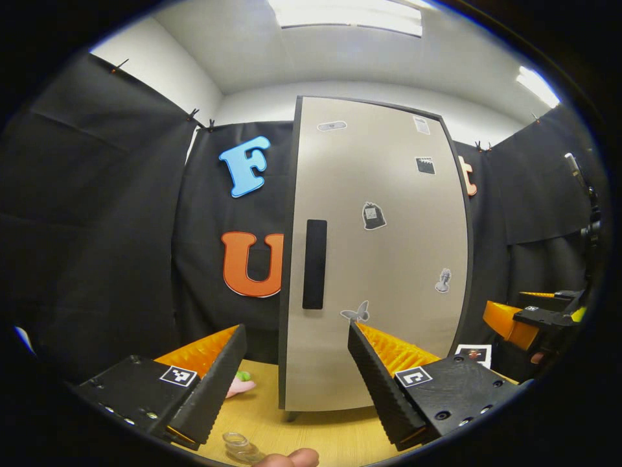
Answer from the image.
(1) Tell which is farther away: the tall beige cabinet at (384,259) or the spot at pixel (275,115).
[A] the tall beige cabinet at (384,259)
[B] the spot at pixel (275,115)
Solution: B
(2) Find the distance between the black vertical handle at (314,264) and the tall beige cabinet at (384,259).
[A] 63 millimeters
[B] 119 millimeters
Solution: B
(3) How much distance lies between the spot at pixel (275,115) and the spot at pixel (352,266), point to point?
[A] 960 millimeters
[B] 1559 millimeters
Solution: B
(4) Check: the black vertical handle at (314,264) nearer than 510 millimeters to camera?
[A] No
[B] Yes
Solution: B
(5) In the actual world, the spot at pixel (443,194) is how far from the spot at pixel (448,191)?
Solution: 18 millimeters.
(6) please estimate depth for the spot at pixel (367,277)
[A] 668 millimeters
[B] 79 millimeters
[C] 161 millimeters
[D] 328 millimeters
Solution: D
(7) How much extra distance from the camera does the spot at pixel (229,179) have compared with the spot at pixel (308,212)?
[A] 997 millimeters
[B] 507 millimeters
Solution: B
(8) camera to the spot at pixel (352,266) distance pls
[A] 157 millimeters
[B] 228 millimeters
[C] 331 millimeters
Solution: C
